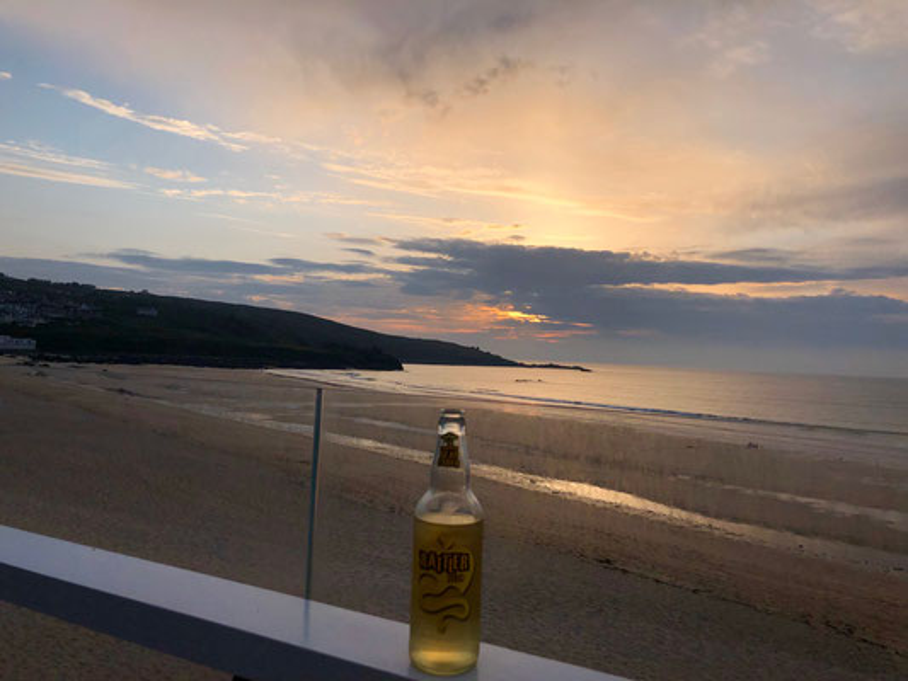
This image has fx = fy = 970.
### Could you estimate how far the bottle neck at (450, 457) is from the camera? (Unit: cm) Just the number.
96.7

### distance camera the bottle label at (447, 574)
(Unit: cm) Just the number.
94.7

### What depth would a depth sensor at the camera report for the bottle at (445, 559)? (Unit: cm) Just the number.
94.6

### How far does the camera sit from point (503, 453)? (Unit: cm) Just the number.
133.3

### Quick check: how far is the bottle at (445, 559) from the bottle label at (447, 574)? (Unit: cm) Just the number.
1.5

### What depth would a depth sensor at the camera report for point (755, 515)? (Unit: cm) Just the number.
129.7

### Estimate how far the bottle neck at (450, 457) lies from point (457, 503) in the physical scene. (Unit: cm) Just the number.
4.6

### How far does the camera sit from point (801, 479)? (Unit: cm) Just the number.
129.0

